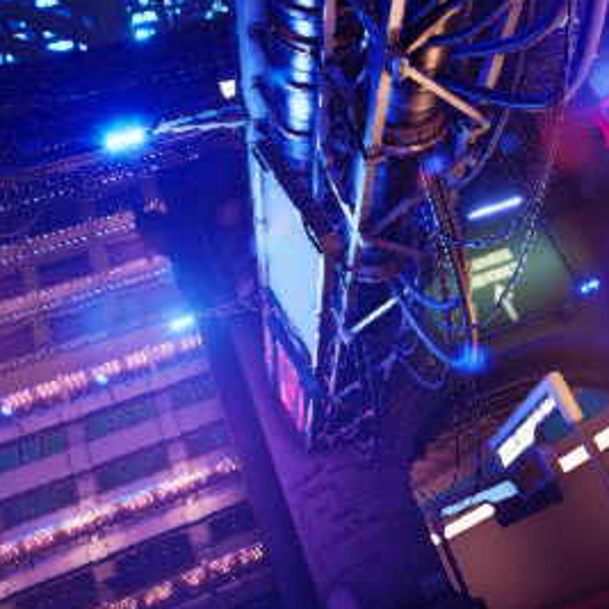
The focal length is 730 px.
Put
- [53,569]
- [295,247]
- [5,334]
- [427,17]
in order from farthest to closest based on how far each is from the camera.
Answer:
[5,334]
[53,569]
[295,247]
[427,17]

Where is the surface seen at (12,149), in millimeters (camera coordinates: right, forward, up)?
(-20764, 53151, 11428)

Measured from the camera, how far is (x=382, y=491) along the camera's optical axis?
97.0 ft

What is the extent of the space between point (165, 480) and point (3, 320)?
775 inches

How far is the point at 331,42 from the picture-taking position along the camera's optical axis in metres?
12.2

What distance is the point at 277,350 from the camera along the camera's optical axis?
24880 millimetres

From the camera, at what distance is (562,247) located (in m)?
33.1

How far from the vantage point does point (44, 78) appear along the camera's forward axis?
176 feet

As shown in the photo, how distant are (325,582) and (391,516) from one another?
3.34 metres

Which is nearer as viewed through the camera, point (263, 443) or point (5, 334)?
point (263, 443)

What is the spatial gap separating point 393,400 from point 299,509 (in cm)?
565

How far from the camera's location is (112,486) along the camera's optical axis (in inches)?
1702

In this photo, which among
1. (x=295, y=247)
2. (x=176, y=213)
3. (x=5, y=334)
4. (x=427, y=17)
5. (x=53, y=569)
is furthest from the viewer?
(x=5, y=334)

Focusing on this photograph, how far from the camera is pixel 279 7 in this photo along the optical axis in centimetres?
1251

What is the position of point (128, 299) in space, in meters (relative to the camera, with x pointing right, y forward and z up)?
(-12.78, 55.85, 0.72)

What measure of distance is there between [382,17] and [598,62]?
224 ft

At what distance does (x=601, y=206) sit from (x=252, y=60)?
83.7 feet

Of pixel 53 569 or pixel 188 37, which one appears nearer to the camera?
pixel 53 569

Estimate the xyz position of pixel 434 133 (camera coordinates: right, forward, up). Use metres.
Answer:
(2.25, 12.09, 2.96)

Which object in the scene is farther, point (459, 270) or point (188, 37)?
point (188, 37)

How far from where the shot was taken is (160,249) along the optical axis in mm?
35970

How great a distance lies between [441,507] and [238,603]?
1719 cm

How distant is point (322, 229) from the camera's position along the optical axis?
1400 centimetres
